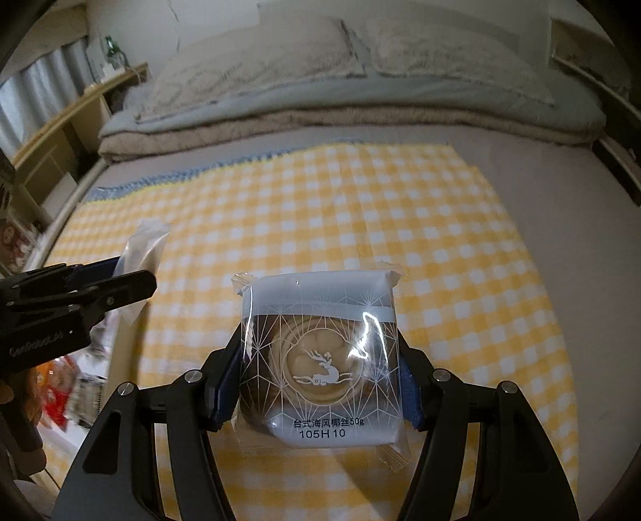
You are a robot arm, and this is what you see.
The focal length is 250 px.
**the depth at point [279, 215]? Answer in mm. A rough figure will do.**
352

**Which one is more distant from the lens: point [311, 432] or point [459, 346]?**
point [459, 346]

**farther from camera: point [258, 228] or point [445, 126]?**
point [445, 126]

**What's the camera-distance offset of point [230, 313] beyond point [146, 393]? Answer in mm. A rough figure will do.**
210

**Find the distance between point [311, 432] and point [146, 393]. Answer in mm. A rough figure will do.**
62

